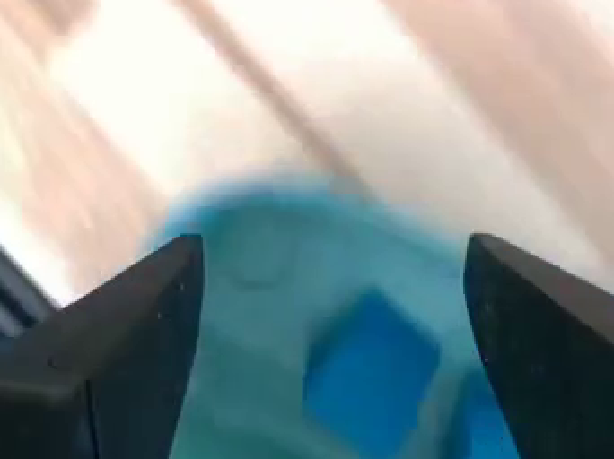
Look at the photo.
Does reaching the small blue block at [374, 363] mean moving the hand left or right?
Right.
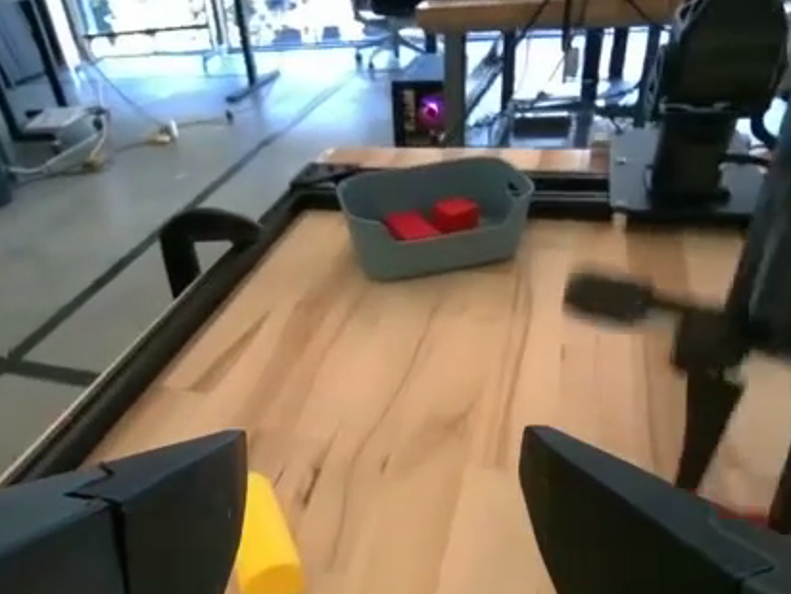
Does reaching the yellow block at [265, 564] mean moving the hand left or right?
Left.
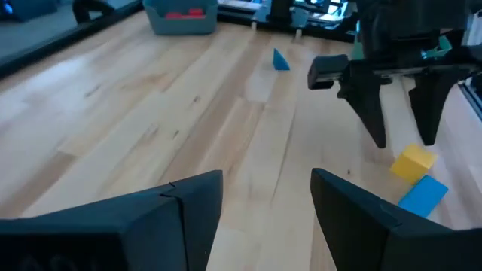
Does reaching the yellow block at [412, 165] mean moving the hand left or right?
Right.
